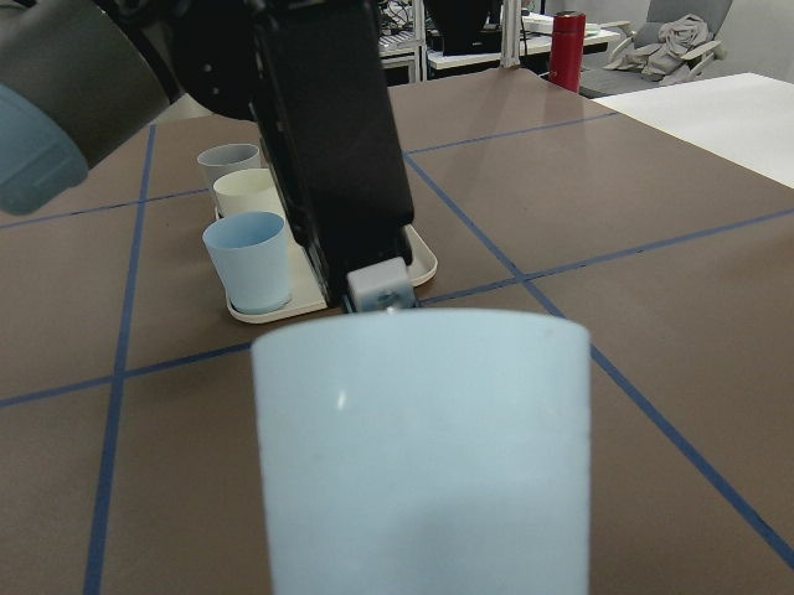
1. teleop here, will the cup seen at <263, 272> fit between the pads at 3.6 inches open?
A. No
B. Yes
B.
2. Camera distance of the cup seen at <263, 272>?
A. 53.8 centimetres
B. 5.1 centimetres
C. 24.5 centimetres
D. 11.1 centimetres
A.
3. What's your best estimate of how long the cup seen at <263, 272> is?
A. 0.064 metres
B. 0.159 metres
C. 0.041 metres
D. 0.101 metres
D.
